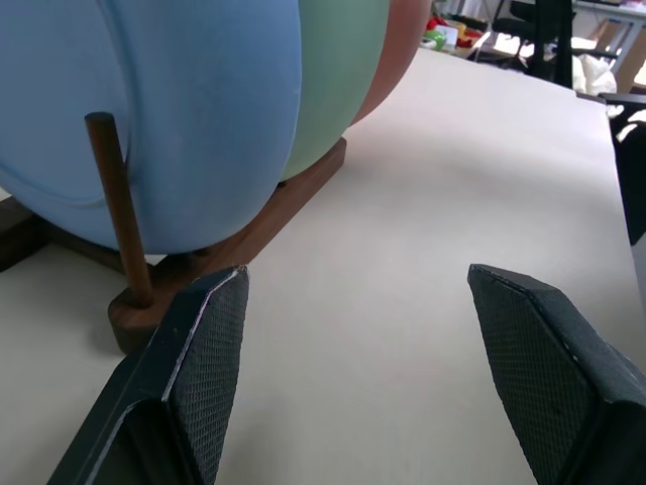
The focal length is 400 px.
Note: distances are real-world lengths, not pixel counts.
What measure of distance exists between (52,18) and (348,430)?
0.16m

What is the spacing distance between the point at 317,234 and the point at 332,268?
0.100ft

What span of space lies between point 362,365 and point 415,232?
11.1 cm

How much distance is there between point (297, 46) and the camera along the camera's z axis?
0.12m

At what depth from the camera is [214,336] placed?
0.08 meters

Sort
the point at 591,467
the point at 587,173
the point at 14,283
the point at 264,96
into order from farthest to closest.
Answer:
the point at 587,173
the point at 14,283
the point at 264,96
the point at 591,467

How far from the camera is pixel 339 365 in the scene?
0.566 ft

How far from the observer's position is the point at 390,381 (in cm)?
16.9

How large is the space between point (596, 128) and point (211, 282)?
556 mm

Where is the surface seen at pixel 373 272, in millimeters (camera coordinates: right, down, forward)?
(28, 16, 224)

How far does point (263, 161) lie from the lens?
0.13 meters

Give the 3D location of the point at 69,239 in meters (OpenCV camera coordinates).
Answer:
(-0.130, -0.002, 0.201)

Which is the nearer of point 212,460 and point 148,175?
point 212,460

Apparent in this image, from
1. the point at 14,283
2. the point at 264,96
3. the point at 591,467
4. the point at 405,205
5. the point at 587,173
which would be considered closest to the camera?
the point at 591,467

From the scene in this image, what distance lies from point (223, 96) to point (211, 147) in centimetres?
1.6

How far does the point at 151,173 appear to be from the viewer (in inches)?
5.02

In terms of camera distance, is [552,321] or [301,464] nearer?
[552,321]

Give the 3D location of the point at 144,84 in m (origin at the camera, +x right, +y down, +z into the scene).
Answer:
(-0.049, -0.044, 0.108)

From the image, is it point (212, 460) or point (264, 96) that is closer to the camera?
point (212, 460)

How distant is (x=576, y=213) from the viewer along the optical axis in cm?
30.6

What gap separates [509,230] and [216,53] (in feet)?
0.77

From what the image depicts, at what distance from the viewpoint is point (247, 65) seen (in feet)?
0.36

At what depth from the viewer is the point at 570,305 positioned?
2.84 inches
